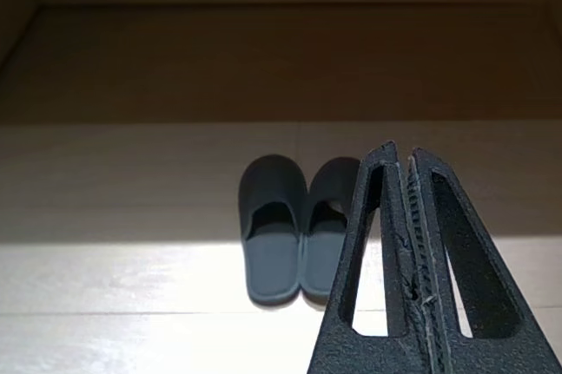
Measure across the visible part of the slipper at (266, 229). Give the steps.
Actual size ≈ 8.4 cm
Edges: (241, 229), (297, 229)
Size in pixels = 297 − 241 = 56 px
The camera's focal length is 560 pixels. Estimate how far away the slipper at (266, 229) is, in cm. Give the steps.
Distance = focal length × actual size / size in pixels = 560 × 8.4 / 56 = 84.0 cm
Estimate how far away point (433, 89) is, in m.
1.100
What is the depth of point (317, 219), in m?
0.871
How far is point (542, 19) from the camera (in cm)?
125.5
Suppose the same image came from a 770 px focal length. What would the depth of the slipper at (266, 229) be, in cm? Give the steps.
Distance = focal length × actual size / size in pixels = 770 × 8.4 / 56 = 115.5 cm
